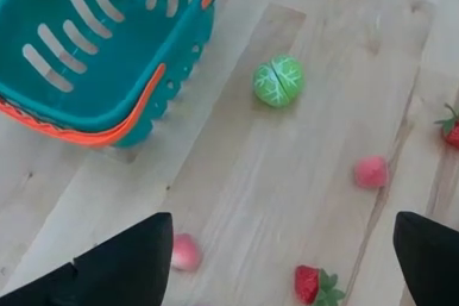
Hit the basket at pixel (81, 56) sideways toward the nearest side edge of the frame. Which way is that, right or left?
Left
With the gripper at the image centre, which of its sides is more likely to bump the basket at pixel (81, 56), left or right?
Left
